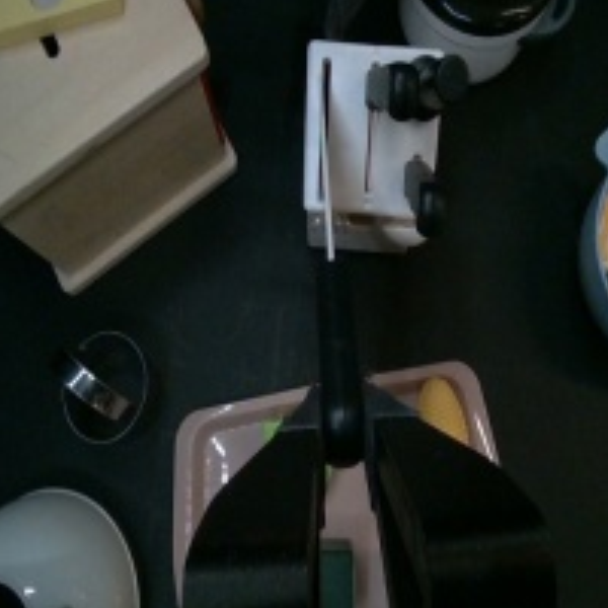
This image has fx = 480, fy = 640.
The camera is separated from the point at (x=223, y=89) by 38 cm.
In camera coordinates, the point at (x=290, y=278) has a depth of 35 cm.
The wooden box @ (x=80, y=107) appears at a camera distance of 27 cm.
Measured from the camera, the point at (x=497, y=548) is 7 cm away.
The depth at the point at (x=193, y=588) is 7 cm.
